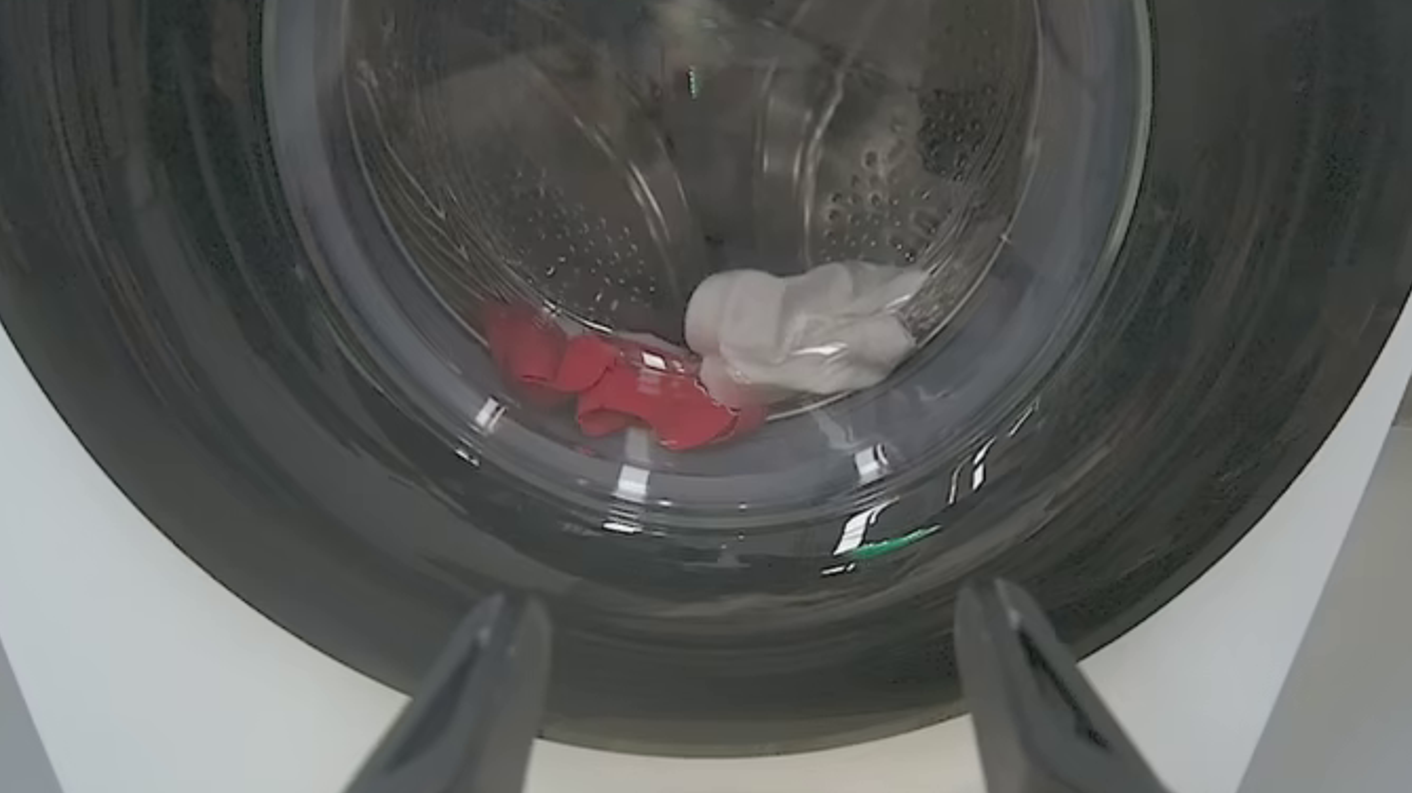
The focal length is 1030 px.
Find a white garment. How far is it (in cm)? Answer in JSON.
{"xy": [798, 334], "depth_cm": 46.7}
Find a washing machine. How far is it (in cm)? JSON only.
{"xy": [387, 32], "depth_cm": 34.8}
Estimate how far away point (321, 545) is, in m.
0.360
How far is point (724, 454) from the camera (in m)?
0.443
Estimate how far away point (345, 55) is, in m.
0.341
